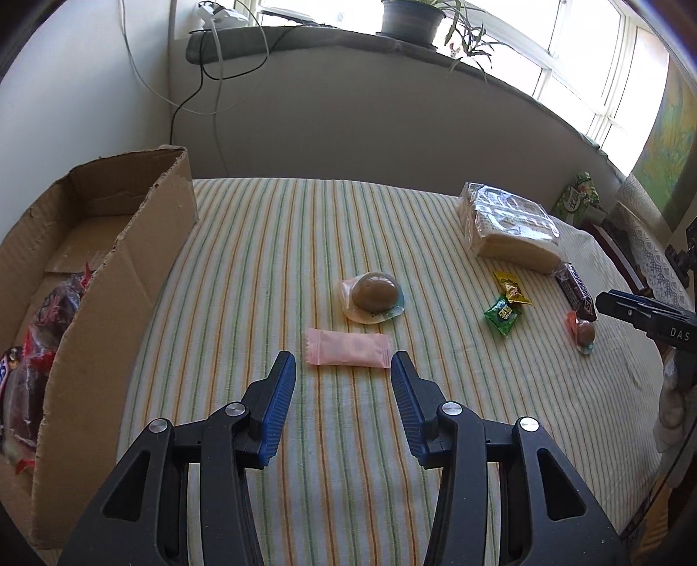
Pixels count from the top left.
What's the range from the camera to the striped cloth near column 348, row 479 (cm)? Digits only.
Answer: 10.1
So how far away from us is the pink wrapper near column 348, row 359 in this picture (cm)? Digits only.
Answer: 14.0
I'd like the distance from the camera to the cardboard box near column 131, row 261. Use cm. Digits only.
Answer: 10.3
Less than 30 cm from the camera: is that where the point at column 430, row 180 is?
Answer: No
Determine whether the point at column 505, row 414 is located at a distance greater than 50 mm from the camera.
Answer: Yes
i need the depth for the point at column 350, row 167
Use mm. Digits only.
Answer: 565
